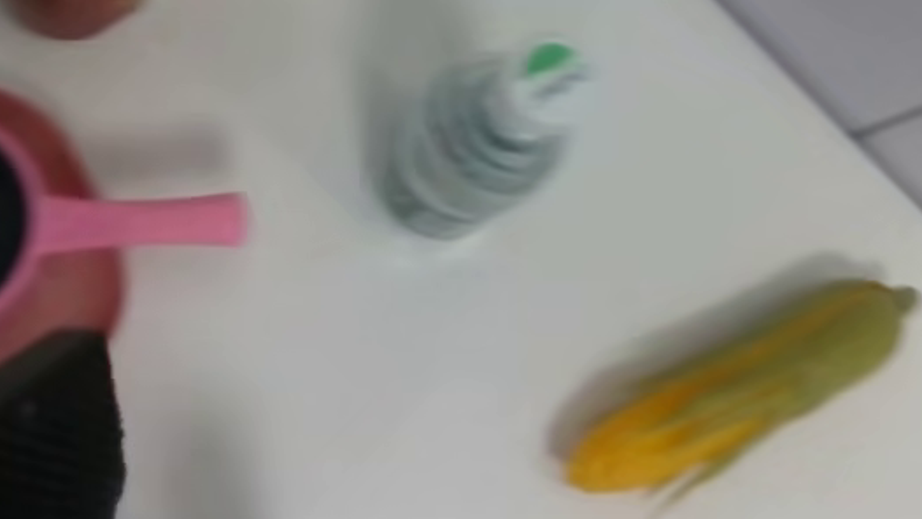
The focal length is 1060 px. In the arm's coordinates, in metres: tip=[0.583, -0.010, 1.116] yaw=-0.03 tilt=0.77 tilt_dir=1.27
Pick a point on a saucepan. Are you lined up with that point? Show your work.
Saucepan: pixel (135, 221)
Going straight down, the gripper lands at: (286, 496)
Offset right in the picture ≈ -0.065 m
Offset up in the picture ≈ 0.085 m
Picture right, in the arm's axes = (cos(yaw), sin(yaw)) = (cos(-0.03), sin(-0.03)) = (1.000, -0.030)
Picture up, in the arm's axes = (-sin(yaw), cos(yaw)) = (0.030, 1.000)
Move = offset right * picture right + offset up * picture up = -0.065 * (1.000, -0.030) + 0.085 * (0.030, 1.000) = (-0.062, 0.087) m
Target = tip + move = (0.583, -0.010) + (-0.062, 0.087) = (0.521, 0.077) m
Distance to move = sqrt((-0.062)^2 + 0.087^2) = 0.107 m
Lined up (within 0.02 m)? 0.107 >= 0.02, so no
